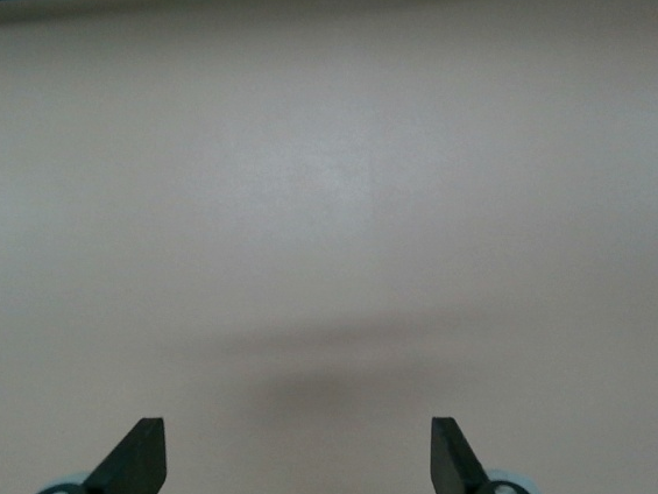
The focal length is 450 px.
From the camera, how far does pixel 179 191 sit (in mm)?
599

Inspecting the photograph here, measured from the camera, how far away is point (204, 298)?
60.4cm

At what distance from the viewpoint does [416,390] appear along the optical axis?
1.977 feet

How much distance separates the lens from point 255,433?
2.002 feet

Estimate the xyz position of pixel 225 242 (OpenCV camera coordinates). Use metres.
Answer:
(-0.138, -0.005, 0.600)

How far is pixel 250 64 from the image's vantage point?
0.590 m

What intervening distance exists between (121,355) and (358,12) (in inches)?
21.82

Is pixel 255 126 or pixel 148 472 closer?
pixel 148 472

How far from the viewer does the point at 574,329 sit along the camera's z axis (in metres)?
0.595

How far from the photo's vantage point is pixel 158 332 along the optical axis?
608mm

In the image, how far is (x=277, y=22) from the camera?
1.925 feet

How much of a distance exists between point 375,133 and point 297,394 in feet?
1.189

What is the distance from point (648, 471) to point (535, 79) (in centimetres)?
54.3

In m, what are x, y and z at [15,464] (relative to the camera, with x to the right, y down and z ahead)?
(-0.438, 0.304, 0.618)

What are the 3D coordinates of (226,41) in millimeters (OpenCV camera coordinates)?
(-133, -267, 589)

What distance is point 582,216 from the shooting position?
0.589 metres

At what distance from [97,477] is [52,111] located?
0.623 meters

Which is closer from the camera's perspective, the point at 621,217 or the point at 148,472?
the point at 148,472

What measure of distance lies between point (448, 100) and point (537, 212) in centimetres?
18.6

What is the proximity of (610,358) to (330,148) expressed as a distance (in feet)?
1.526
